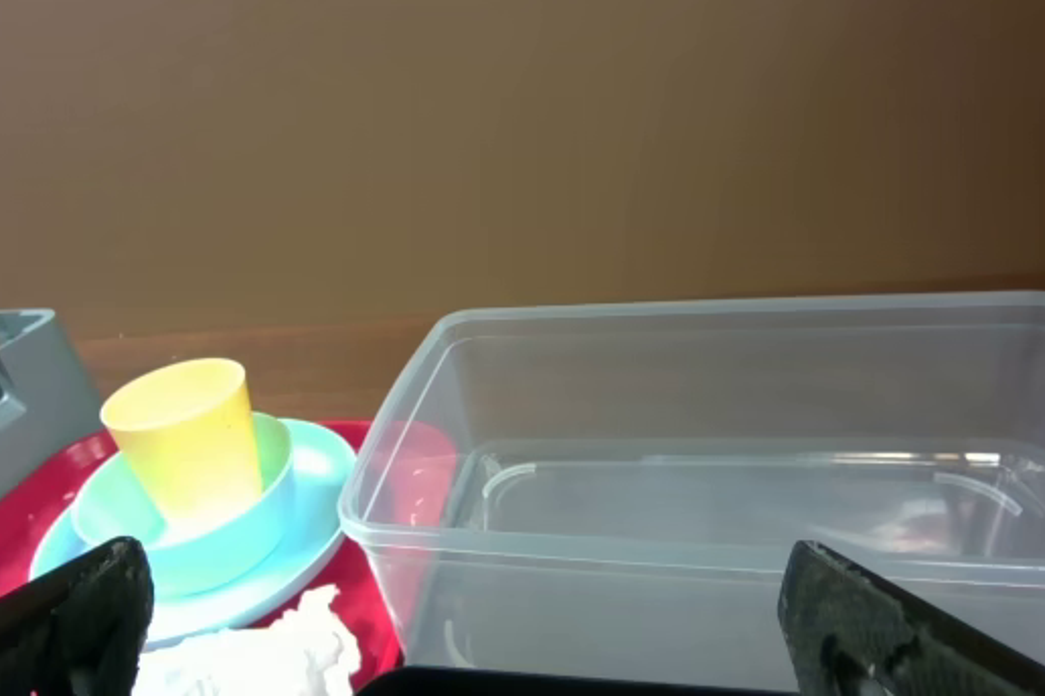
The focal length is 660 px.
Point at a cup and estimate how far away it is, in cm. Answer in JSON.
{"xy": [177, 415], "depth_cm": 35.6}
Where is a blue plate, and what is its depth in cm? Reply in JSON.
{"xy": [217, 607], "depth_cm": 32.2}
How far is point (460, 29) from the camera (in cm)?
52.3
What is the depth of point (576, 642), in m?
0.251
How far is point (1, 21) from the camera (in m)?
0.573
